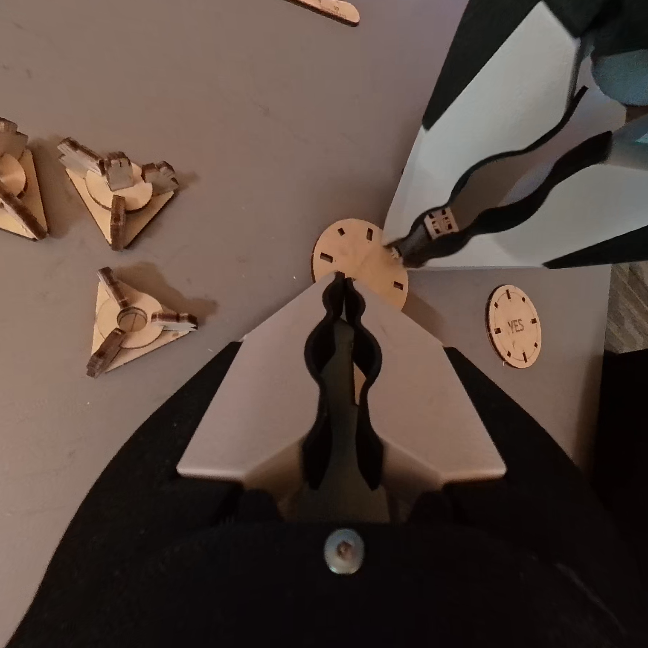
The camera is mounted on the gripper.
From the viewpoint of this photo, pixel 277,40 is 6.4 inches away.
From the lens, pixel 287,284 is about 5.7 inches away.
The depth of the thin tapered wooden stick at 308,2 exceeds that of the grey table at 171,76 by 1.4 inches.
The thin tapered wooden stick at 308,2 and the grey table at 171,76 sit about 3.6 inches from each other.
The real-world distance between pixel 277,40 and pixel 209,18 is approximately 1.2 inches.
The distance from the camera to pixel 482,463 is 2.6 inches.
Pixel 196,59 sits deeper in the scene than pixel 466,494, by 3.2 inches.
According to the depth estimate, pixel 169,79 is 5.4 inches from the camera.
